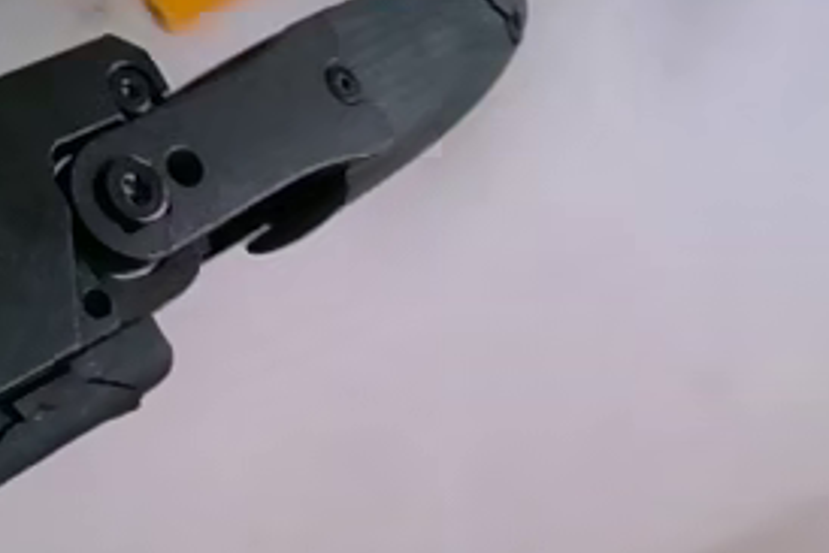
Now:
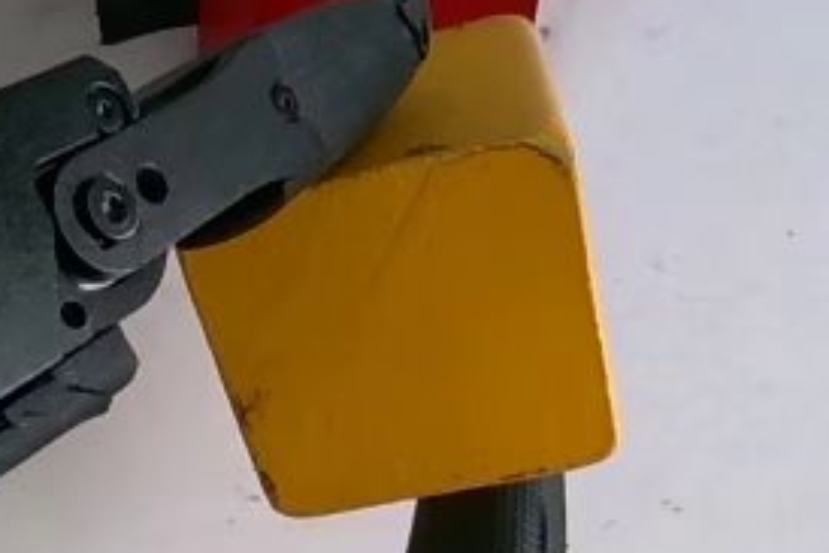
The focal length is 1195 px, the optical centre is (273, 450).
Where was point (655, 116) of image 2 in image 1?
out of view
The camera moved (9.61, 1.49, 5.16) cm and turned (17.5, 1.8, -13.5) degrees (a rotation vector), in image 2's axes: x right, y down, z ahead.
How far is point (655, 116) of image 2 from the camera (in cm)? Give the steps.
Same point in image 1: out of view, so can't triangulate
Depth ≈ 26.0 cm
